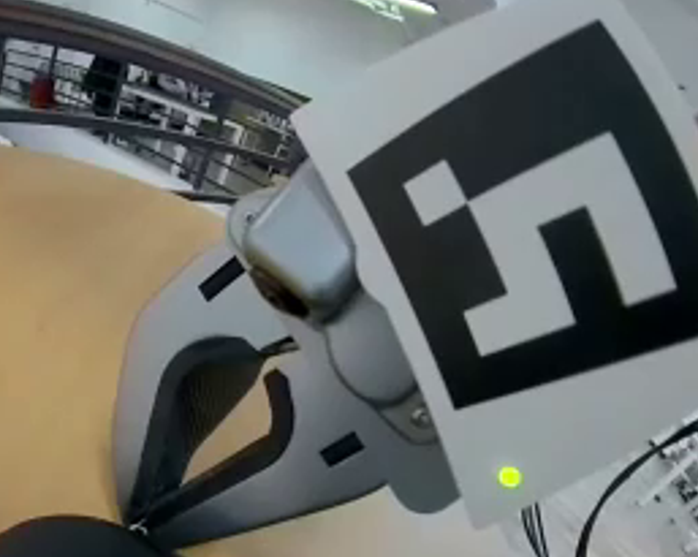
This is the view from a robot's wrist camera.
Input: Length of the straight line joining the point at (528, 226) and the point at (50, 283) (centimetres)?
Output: About 32.9 centimetres, straight-line.
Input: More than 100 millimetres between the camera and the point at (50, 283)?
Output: yes
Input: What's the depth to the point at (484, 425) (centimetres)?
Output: Roughly 7.6 centimetres from the viewpoint.
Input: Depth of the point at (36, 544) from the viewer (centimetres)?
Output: Roughly 8.2 centimetres from the viewpoint.
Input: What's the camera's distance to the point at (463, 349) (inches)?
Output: Approximately 3.0 inches.
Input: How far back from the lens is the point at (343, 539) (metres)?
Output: The point at (343, 539) sits about 0.204 metres away.
